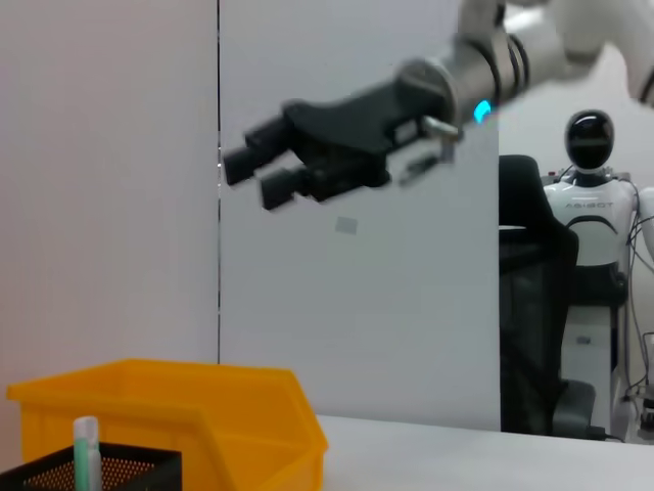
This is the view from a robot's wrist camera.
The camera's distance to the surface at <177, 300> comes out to 82.5cm.
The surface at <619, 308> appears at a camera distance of 231.5cm.
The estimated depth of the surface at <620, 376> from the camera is 232.1cm.
